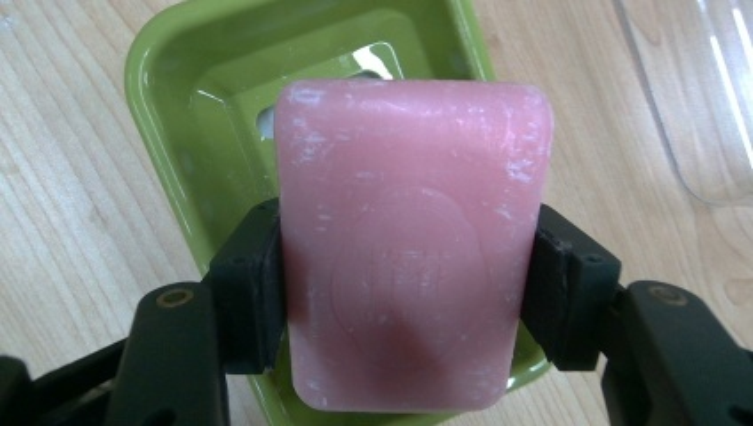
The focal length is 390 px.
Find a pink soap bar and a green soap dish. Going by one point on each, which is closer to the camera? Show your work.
Pink soap bar: pixel (414, 157), depth ≈ 5.8 cm
Green soap dish: pixel (217, 54), depth ≈ 10.7 cm
Compare the depths: 5.8 < 10.7
Closer: pink soap bar
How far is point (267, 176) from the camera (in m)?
0.122
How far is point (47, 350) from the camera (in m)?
0.130
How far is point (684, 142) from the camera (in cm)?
15.1
